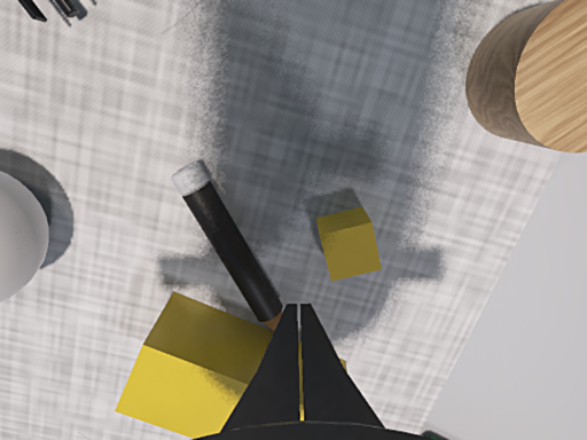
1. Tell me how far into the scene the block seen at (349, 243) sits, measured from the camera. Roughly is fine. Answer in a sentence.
As far as I can tell, the block seen at (349, 243) is 15 centimetres from the camera.
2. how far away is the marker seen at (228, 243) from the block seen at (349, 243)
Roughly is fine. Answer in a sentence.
The Euclidean distance from the block seen at (349, 243) to the marker seen at (228, 243) measures 5 centimetres.
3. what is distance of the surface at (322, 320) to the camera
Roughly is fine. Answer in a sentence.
In this image, the depth of the surface at (322, 320) is roughly 18 centimetres.
